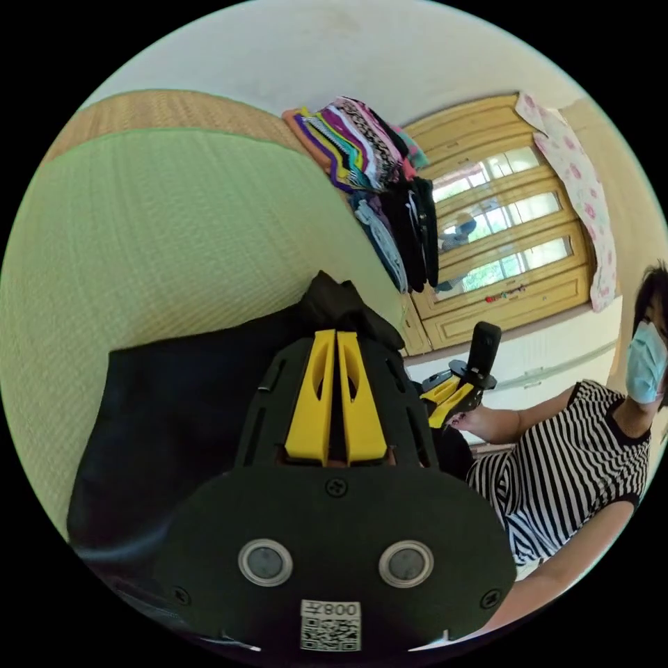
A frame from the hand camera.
Q1. Estimate how far from the lens point (417, 354) is.
A1. about 191.9 cm

Q2. From the camera's viewpoint, is point (259, 253) closer in than point (451, 412)? Yes or no?
A2. no

Q3. Camera-to-point (189, 227) range?
A3. about 16.7 cm

Q4. What's the range from the camera to point (303, 172)?
A4. about 42.0 cm

Q5. What depth does the camera see point (195, 308) at?
A5. about 16.4 cm

Q6. Now find how far point (417, 354) is from point (259, 253).
A6. about 193.9 cm

Q7. Report the depth value at point (213, 371).
A7. about 13.9 cm

